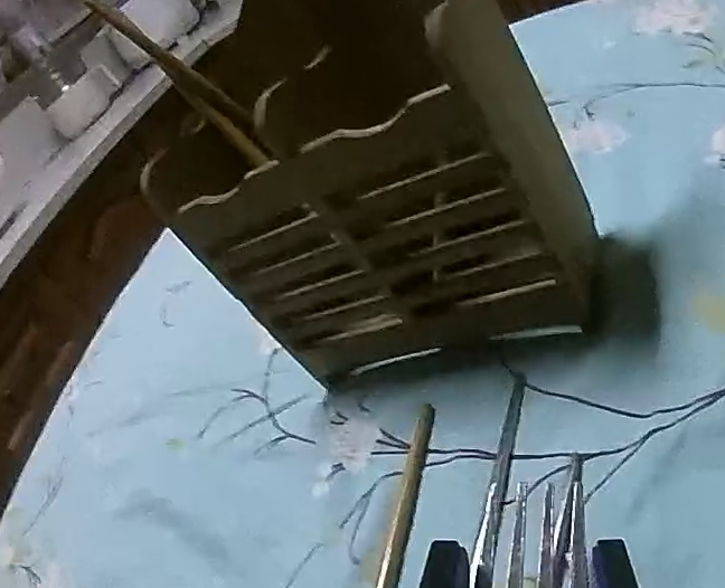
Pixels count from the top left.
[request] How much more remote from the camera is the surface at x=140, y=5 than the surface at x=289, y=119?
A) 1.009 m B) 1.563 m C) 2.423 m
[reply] B
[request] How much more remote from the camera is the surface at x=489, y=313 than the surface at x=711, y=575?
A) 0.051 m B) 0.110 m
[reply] B
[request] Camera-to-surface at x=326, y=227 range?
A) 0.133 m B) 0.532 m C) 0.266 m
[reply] C
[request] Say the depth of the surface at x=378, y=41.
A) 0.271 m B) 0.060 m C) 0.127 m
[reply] A
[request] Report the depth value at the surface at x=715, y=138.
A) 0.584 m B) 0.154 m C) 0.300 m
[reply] C
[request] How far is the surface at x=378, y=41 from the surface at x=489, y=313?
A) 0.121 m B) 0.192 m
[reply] A
